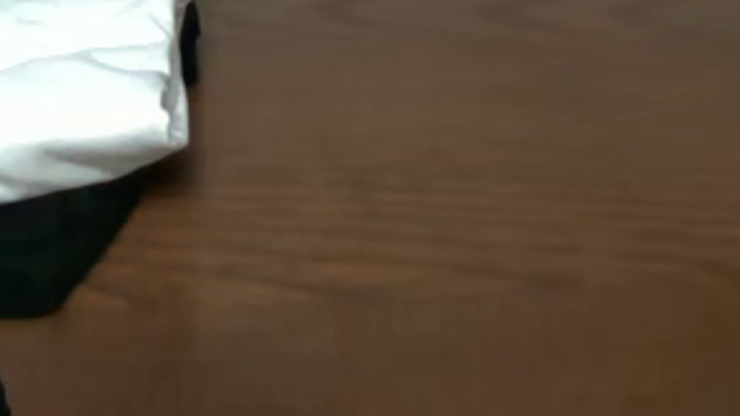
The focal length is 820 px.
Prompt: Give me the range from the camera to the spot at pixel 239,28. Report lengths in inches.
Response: 19.2

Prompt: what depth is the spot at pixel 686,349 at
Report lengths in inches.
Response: 12.6

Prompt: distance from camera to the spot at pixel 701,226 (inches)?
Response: 14.8

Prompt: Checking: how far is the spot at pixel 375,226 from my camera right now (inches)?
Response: 14.3

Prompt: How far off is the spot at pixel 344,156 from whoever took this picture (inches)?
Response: 15.7

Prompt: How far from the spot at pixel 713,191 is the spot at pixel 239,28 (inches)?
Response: 11.1

